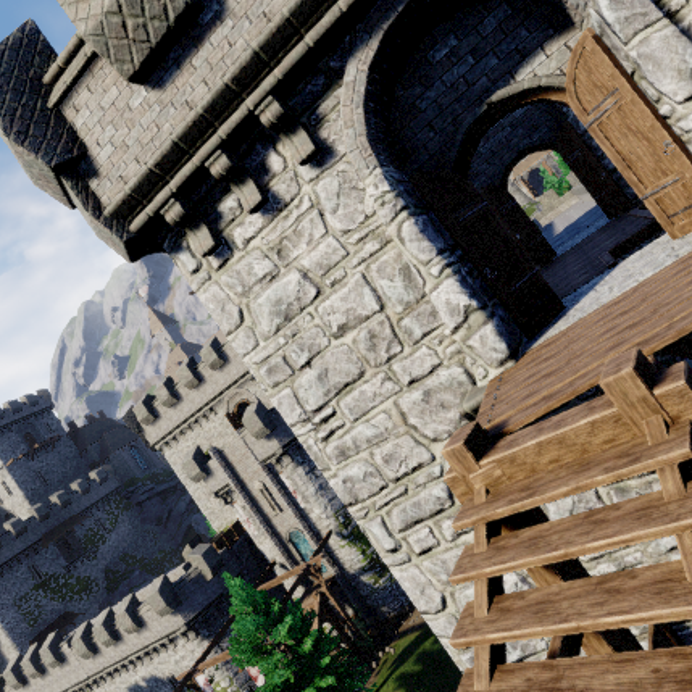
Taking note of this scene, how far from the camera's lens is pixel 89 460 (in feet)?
265

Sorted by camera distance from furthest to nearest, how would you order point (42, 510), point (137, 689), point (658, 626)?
1. point (42, 510)
2. point (137, 689)
3. point (658, 626)

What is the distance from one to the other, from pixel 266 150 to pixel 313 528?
3462cm

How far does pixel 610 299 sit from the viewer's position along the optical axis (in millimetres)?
5733

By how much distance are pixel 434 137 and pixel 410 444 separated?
4.25 metres

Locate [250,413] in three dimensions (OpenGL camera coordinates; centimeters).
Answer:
(-639, -442, -3591)

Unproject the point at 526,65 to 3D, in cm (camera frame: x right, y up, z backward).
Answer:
(235, 365, -630)

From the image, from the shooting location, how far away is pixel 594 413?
3.48 metres

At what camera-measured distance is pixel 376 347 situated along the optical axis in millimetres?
6933

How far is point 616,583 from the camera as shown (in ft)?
9.72

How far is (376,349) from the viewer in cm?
694

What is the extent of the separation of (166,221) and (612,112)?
243 inches

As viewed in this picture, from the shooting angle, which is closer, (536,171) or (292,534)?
(292,534)

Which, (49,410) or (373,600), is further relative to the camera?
(49,410)

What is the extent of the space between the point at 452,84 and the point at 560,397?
473 cm

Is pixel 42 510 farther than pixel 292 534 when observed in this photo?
Yes

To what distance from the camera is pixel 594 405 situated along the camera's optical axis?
3597mm

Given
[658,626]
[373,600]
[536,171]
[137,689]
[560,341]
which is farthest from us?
[536,171]

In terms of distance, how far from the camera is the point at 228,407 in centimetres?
4220

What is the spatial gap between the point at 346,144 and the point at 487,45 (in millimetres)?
2354

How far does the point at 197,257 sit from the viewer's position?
7.60 metres

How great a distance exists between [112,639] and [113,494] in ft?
122

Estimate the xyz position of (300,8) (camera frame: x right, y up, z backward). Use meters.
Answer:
(-0.52, 3.89, -5.61)
